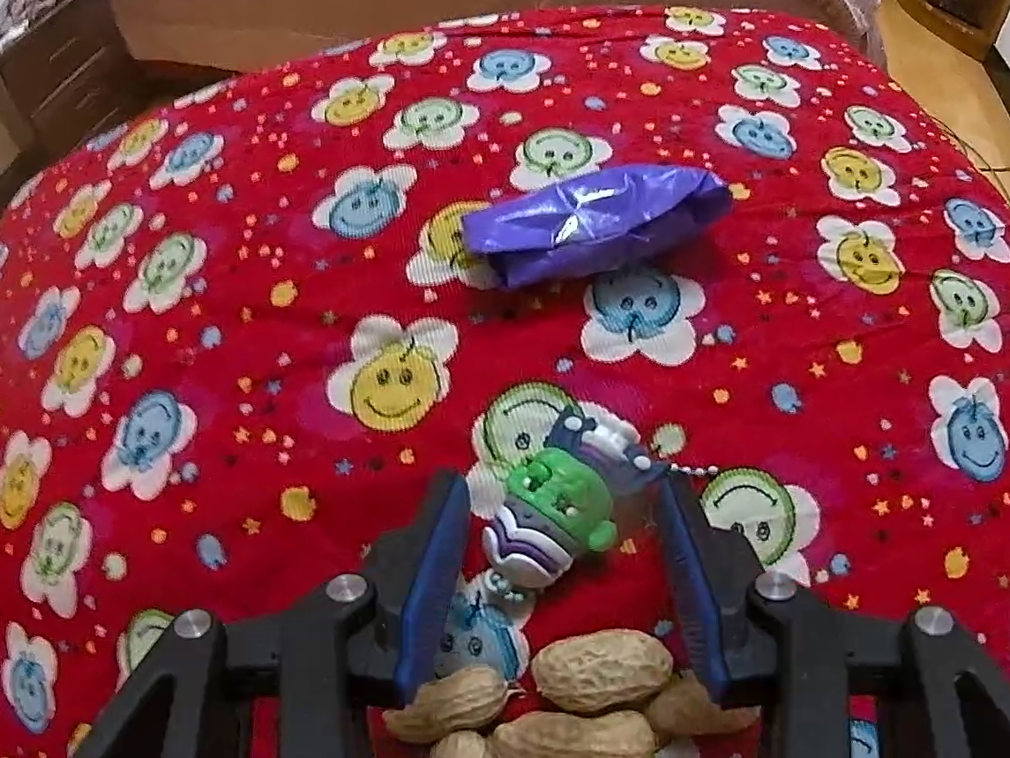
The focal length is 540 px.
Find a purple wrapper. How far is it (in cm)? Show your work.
Position in the image: (594, 227)
Opposite edges: (471, 255), (727, 188)
Size in pixels = √((727 − 471)² + (255 − 188)²) = 265 px
Real size ≈ 7.7 cm
Distance = focal length × real size ÷ size in pixels = 540 × 7.7 ÷ 265 = 15.7 cm
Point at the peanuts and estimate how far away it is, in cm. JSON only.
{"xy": [568, 712], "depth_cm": 9.5}
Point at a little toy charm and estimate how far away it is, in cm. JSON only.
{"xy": [555, 514], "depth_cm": 10.9}
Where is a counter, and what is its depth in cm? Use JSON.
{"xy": [224, 311], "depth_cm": 15.5}
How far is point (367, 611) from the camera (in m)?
0.072
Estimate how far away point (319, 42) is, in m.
0.877
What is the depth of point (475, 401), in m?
0.139
